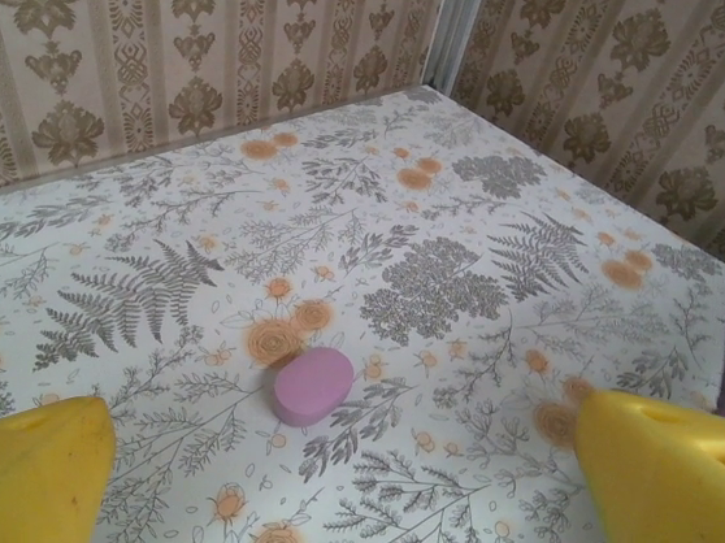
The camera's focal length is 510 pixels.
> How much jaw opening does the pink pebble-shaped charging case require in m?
It measures about 0.042 m.
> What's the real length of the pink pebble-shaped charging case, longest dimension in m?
Approximately 0.060 m.
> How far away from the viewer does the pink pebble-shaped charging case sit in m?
0.341 m or so.
